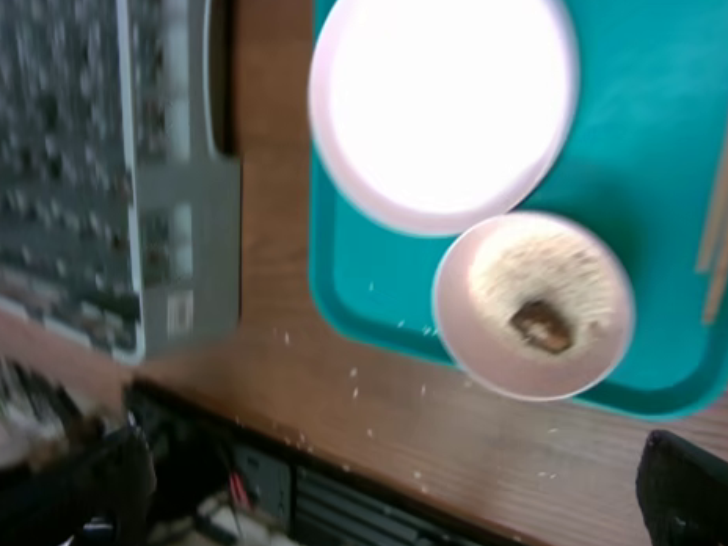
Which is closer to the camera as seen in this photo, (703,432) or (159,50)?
(703,432)

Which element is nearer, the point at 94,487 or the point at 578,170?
the point at 94,487

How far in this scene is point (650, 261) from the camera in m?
0.306

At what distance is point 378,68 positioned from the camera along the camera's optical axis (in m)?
0.361

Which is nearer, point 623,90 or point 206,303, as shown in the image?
point 623,90

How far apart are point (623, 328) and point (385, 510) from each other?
27.6 cm

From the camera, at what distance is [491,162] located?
33.9 centimetres

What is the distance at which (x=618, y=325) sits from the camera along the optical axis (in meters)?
0.300

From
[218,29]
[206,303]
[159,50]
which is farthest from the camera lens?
[206,303]

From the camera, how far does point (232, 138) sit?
0.456 meters

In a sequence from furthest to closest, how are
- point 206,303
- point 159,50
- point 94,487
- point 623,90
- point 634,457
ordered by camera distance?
point 206,303 > point 159,50 > point 634,457 > point 623,90 > point 94,487

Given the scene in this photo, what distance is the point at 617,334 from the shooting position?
299 millimetres

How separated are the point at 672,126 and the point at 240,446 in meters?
0.460

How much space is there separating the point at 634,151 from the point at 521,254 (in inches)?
3.62

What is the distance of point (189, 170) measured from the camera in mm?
412

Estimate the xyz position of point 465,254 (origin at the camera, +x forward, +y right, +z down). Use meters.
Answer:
(0.341, 0.069, -0.012)

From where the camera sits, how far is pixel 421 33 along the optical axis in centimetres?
34.3

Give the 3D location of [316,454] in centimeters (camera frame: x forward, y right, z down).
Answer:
(49.8, -4.6, 17.6)

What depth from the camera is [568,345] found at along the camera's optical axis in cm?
32.7

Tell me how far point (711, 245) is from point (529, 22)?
17.3cm

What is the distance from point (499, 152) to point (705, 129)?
11.9cm

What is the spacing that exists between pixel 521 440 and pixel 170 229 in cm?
32.1

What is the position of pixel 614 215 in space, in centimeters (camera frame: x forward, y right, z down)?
(31.1, 15.8, -3.6)
